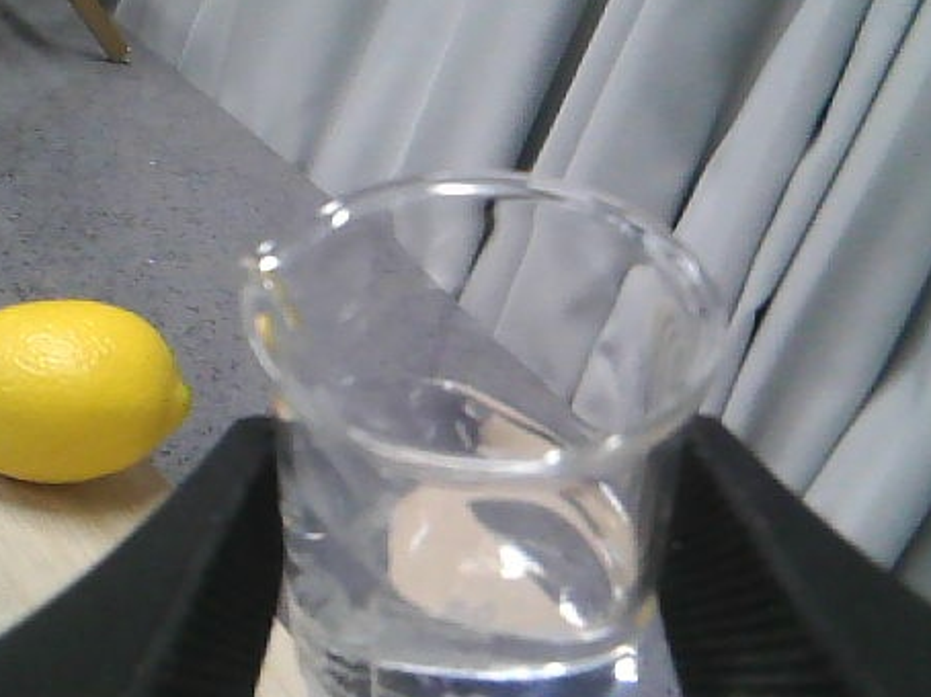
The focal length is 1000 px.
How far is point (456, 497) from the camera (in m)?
0.089
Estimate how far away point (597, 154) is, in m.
0.644
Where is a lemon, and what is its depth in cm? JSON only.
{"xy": [74, 382], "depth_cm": 34.0}
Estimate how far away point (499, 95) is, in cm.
70.2
